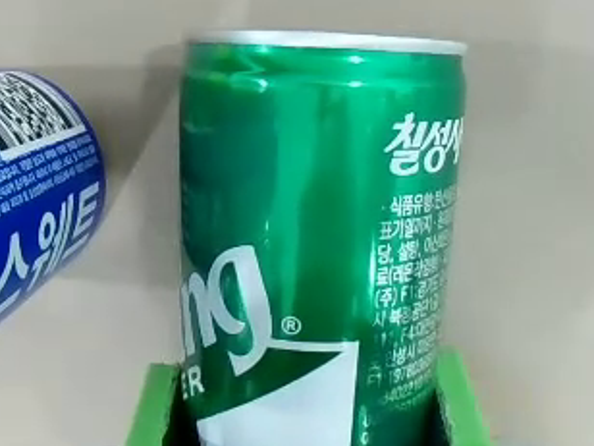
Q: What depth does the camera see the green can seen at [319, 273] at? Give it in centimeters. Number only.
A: 10.8
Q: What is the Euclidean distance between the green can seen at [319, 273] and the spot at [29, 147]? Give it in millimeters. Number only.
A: 61
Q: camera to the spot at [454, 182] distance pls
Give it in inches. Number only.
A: 4.7
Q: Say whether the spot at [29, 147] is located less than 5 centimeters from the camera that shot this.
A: no
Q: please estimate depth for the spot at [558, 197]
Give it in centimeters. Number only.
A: 15.4
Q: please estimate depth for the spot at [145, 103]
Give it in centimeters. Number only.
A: 15.5
